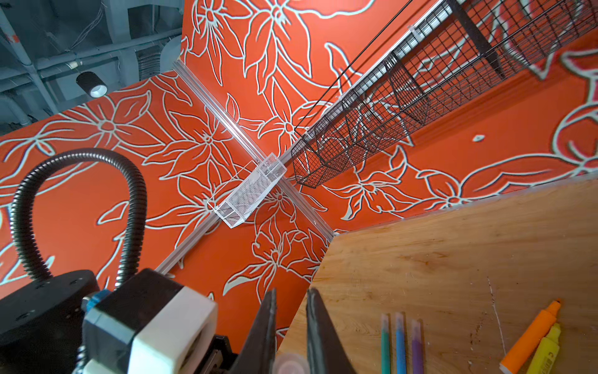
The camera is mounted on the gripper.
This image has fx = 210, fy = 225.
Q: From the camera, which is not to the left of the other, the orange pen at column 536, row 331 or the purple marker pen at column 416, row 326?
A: the orange pen
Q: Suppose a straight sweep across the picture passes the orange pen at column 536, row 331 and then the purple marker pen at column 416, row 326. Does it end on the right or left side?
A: left
